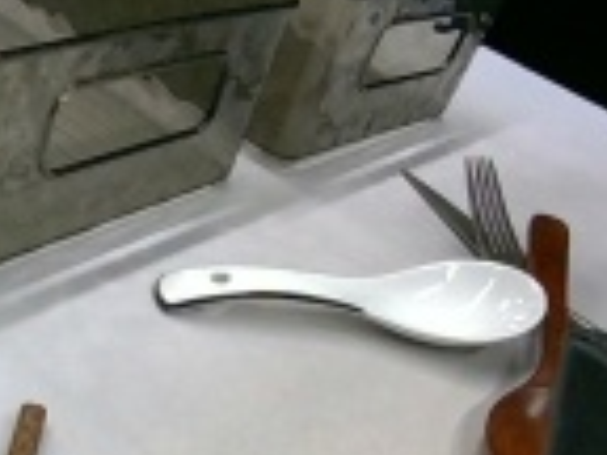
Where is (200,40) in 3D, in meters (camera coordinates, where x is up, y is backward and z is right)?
(0.060, -0.300, -0.034)

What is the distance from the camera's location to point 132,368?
0.264m

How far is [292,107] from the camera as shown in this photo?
386 millimetres

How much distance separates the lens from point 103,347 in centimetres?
26.8

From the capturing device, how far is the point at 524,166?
0.493 metres

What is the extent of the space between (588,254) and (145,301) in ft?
0.732

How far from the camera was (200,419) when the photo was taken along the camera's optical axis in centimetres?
25.8

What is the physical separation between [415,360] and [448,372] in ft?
0.039

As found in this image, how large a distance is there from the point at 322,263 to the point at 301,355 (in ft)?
0.192

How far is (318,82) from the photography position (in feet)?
1.245

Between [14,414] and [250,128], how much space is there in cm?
19.8

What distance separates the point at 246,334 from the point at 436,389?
0.065m

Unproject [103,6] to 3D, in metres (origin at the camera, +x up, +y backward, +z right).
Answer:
(0.097, -0.403, -0.089)

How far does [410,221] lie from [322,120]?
56 millimetres

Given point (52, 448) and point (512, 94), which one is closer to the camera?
point (52, 448)

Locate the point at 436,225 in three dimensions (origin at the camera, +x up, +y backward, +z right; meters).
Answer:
(0.000, -0.407, 0.054)

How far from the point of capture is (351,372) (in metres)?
0.301

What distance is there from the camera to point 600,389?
0.304 ft

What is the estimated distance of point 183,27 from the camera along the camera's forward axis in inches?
11.37
